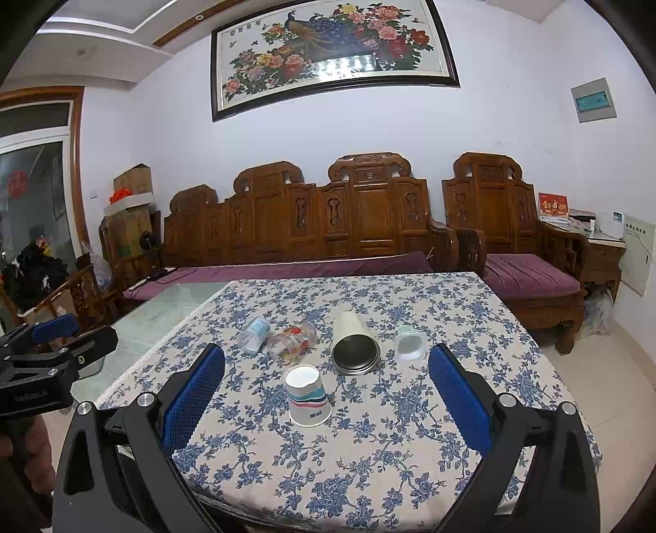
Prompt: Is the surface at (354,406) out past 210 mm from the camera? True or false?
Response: True

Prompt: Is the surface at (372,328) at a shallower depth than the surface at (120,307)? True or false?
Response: True

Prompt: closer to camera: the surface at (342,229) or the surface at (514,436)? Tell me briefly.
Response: That would be the surface at (514,436).

